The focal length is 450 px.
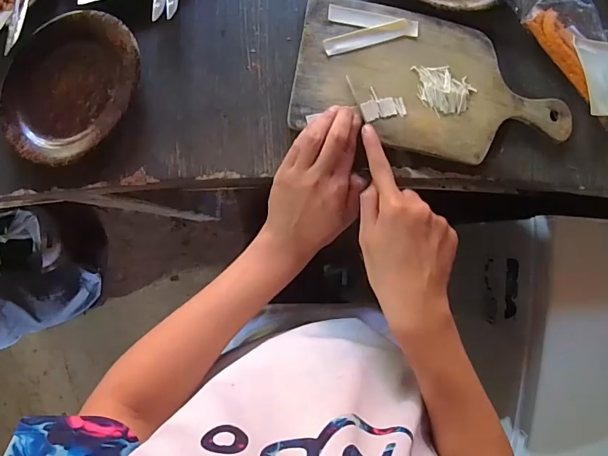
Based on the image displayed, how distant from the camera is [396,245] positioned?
0.372 meters

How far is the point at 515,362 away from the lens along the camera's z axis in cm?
63.8

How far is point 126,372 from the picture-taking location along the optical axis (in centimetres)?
37.3

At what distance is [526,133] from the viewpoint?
0.462 meters

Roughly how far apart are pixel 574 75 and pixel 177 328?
53.9 centimetres

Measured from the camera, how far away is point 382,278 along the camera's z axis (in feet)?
1.263

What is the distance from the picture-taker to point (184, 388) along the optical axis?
1.268 feet

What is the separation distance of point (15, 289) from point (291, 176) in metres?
0.981

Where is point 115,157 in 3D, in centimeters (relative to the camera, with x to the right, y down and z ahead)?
(-20.6, -8.3, 46.3)

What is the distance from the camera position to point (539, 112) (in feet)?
1.479

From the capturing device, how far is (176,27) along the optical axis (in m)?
0.461

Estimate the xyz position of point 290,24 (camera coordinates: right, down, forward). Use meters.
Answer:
(-0.010, -0.228, 0.466)

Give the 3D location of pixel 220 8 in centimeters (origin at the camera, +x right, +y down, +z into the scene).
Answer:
(-8.8, -25.5, 46.4)

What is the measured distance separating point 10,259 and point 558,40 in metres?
1.353

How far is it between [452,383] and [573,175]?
29.8cm

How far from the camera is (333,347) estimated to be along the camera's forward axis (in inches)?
16.21
